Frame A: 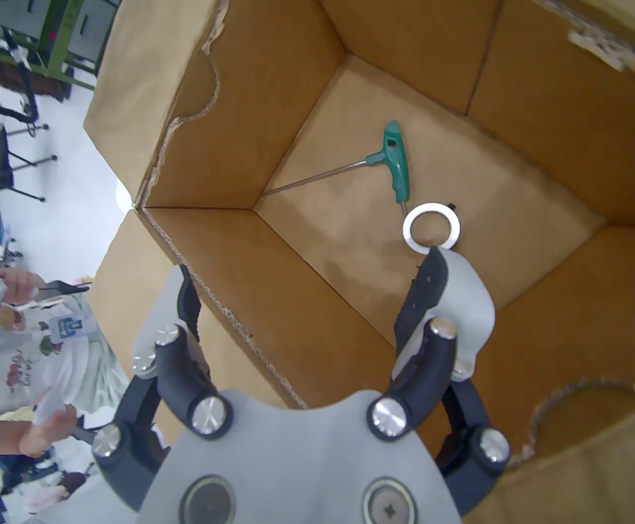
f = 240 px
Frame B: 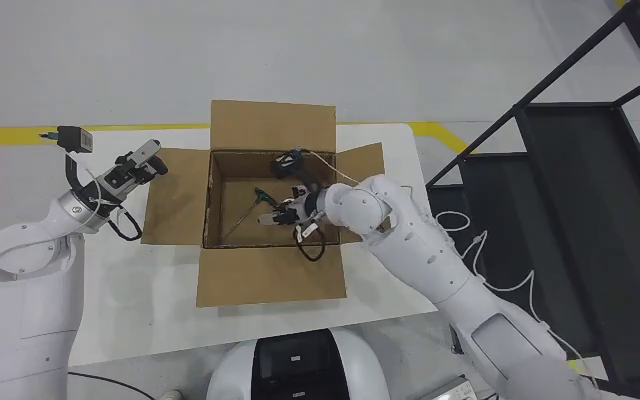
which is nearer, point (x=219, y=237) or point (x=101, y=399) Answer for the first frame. Point (x=219, y=237)
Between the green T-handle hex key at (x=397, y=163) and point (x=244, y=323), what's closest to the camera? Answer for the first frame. Point (x=244, y=323)
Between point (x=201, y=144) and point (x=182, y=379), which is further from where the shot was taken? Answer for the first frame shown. Point (x=201, y=144)
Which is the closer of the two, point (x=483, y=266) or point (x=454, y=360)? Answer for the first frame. Point (x=454, y=360)
